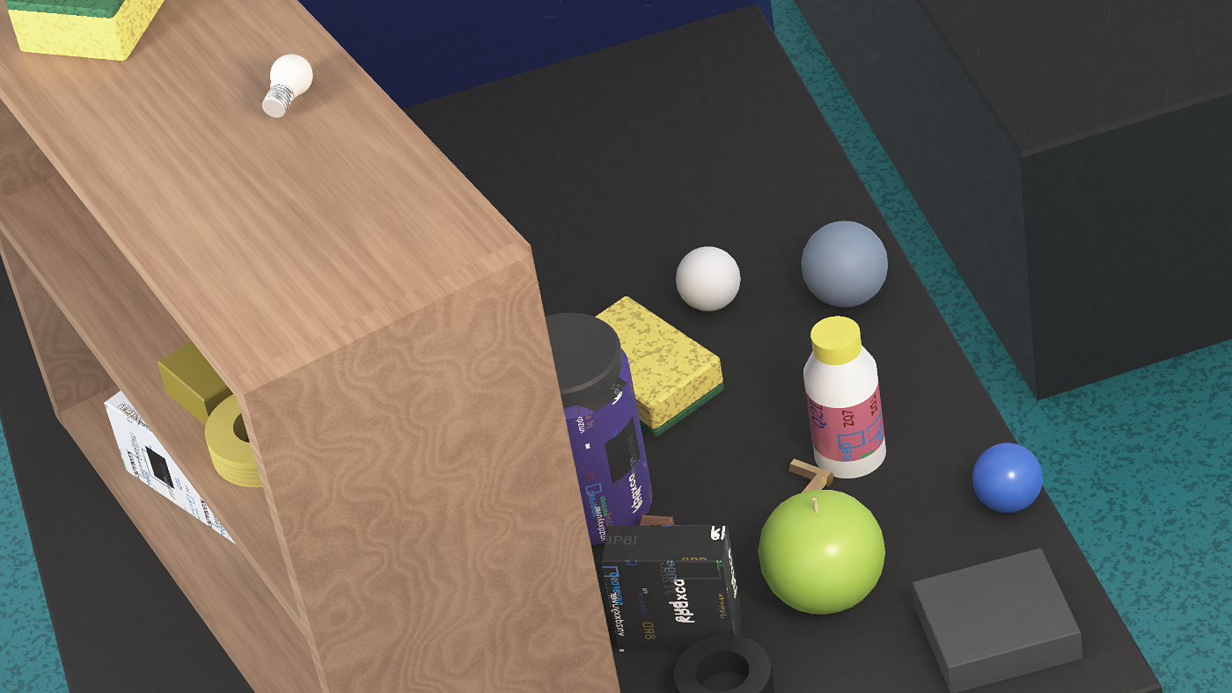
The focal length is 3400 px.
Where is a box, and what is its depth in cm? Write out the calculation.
Location: (670, 585)
Opposite edges: (606, 588), (737, 588)
Apparent size = 737 - 606 = 131 px
Physical size ≈ 7.7 cm
Distance = focal length × physical size / apparent size = 3400 × 7.7 / 131 = 199.8 cm
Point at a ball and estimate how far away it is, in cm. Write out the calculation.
Location: (707, 279)
Opposite edges: (693, 250), (722, 307)
Apparent size = √((722 - 693)² + (307 - 250)²) = 64 px
Physical size ≈ 4.2 cm
Distance = focal length × physical size / apparent size = 3400 × 4.2 / 64 = 223.1 cm
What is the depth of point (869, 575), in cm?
201.2
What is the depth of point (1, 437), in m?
3.351
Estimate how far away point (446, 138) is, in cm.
243.2
